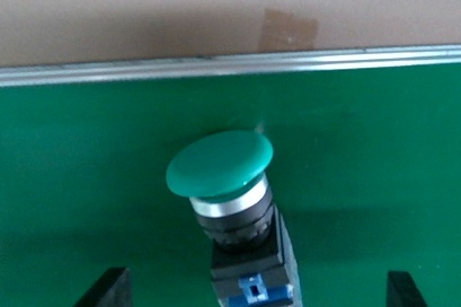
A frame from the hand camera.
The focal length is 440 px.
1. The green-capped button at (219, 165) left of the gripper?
Yes.
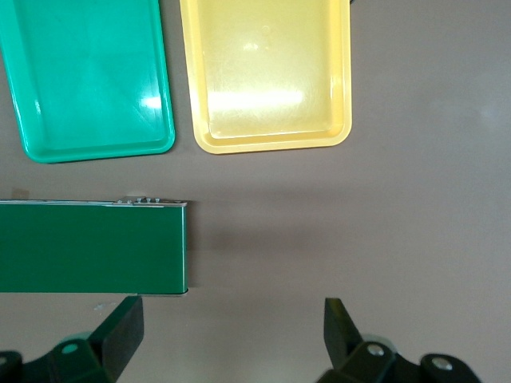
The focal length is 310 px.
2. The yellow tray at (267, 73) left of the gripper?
No.
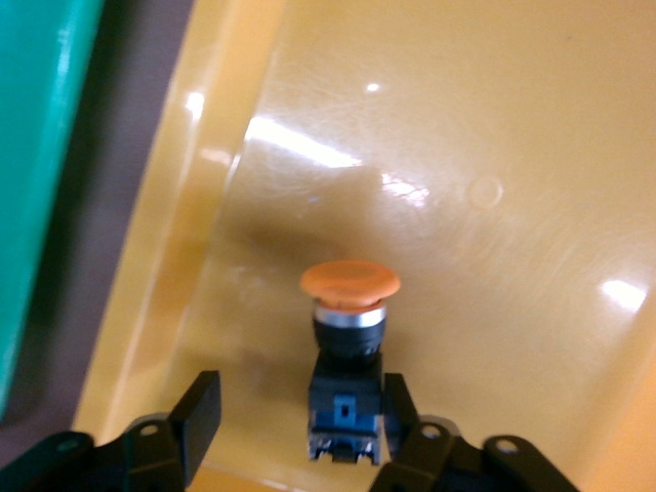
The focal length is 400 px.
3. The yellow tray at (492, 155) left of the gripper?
No.
